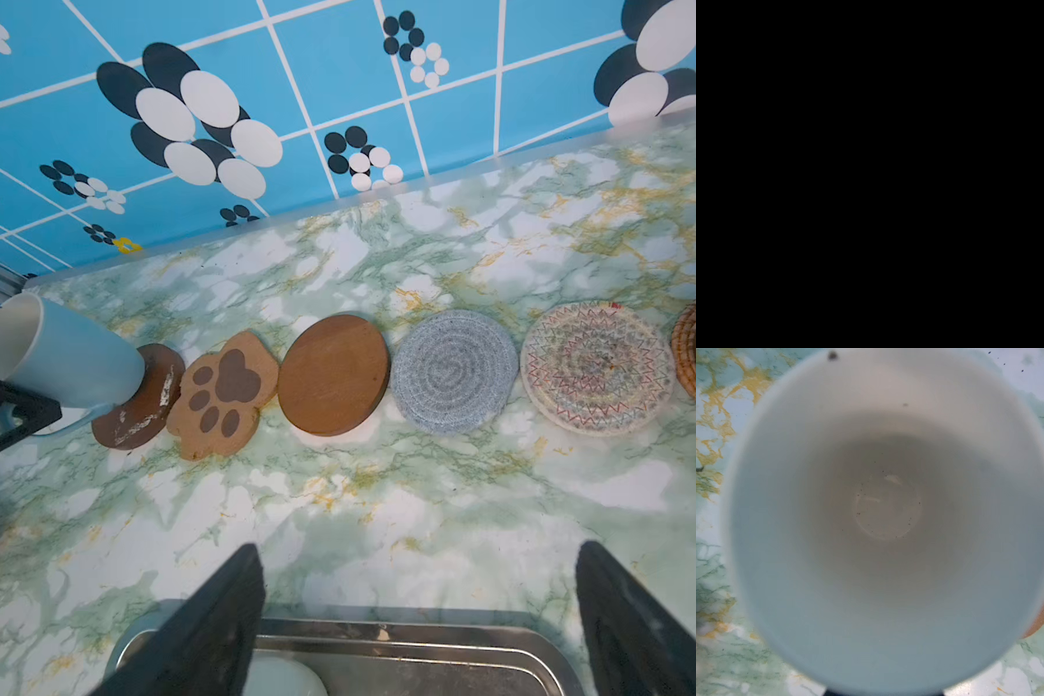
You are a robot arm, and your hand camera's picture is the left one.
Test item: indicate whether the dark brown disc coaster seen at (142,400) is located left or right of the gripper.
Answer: Left
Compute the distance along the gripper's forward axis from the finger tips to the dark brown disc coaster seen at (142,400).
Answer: Around 28.2cm
